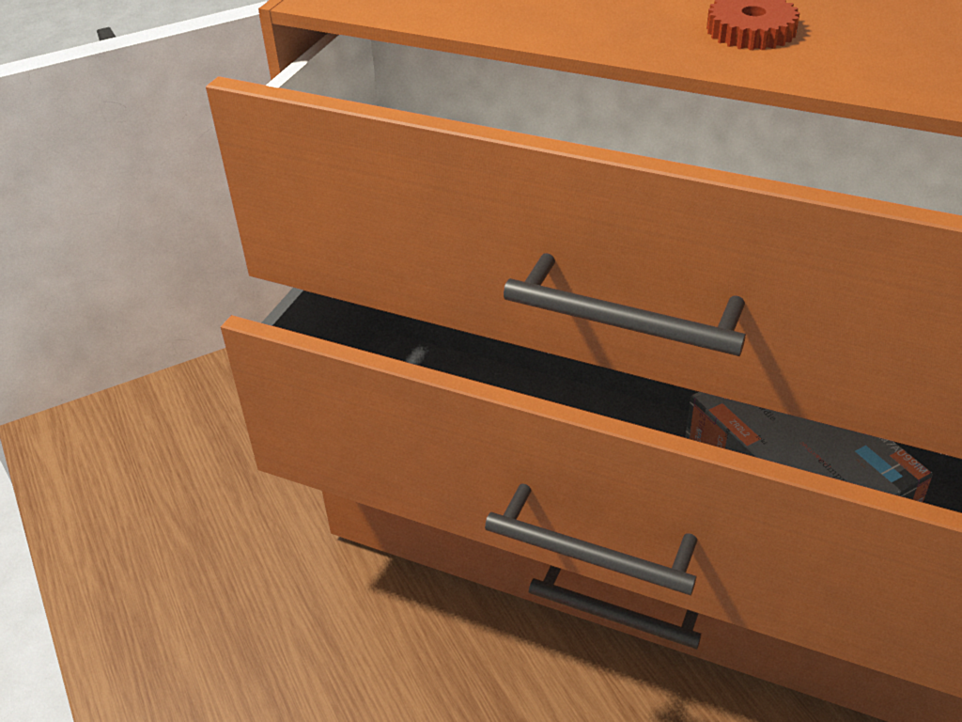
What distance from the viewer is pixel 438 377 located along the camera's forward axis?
1.967 ft

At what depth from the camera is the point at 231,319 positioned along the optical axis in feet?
2.116

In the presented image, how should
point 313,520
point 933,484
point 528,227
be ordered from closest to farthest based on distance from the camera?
1. point 528,227
2. point 933,484
3. point 313,520

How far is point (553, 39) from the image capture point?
1.887 ft

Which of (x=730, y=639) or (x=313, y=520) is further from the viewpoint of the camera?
(x=313, y=520)

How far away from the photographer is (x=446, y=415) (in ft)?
1.994

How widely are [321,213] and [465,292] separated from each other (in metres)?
0.092

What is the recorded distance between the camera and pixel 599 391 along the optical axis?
2.522 feet

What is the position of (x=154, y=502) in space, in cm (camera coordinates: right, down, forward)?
(-27.6, 11.9, 90.6)

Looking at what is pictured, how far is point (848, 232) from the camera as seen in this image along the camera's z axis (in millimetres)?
472

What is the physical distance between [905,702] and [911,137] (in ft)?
1.198

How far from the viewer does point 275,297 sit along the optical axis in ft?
3.426

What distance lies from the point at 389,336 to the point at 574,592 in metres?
0.241

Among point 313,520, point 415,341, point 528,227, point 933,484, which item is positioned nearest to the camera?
point 528,227

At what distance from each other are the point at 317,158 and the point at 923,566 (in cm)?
37.4

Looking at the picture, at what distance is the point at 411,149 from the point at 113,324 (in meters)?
0.533

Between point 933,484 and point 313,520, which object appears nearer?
point 933,484

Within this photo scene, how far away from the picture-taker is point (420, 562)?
2.737ft

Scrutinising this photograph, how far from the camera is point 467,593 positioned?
824 millimetres

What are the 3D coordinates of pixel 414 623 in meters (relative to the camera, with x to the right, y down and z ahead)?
(-0.050, 0.197, 0.806)

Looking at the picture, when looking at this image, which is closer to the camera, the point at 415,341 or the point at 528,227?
the point at 528,227

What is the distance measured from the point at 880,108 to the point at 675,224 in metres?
0.112

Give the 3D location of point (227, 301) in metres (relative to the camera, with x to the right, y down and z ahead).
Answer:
(-0.241, -0.057, 1.020)
